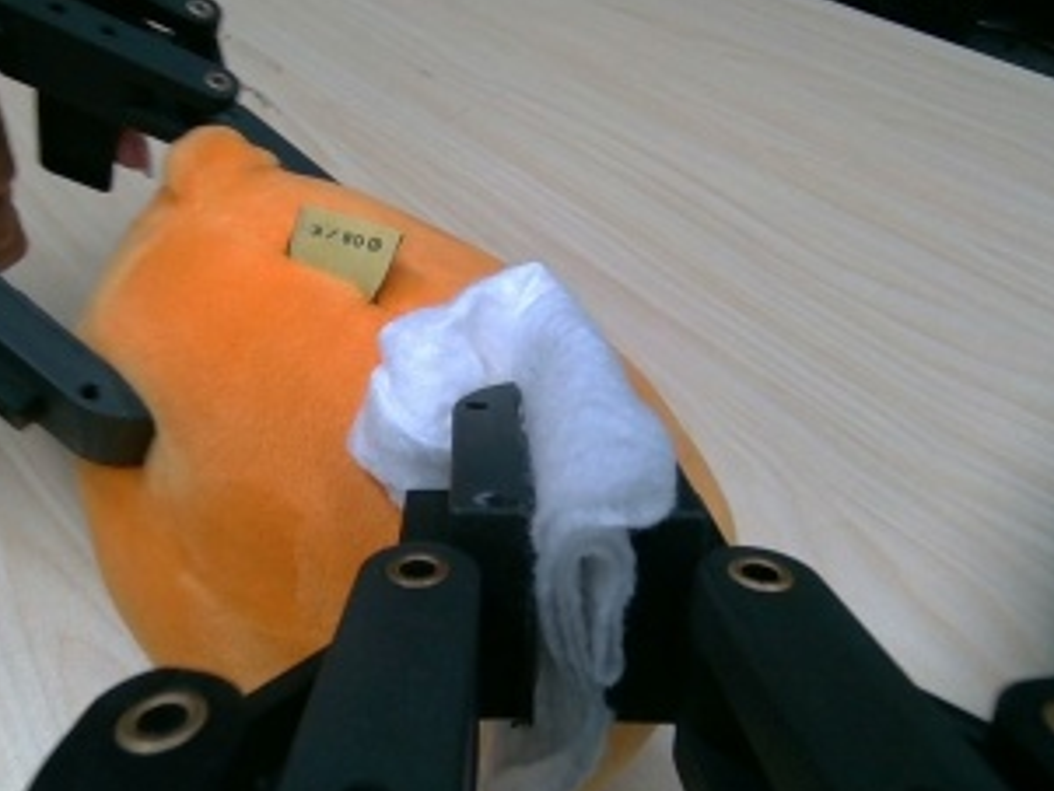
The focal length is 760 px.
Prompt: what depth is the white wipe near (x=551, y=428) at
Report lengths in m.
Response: Around 0.087 m.

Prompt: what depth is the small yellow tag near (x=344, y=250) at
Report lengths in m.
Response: Around 0.128 m.

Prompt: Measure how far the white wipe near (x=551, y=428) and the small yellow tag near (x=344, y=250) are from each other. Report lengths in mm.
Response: Around 58 mm.

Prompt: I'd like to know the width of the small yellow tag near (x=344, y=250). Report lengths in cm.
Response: Around 1.0 cm.

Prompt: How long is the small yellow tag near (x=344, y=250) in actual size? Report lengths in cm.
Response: Around 1.7 cm.

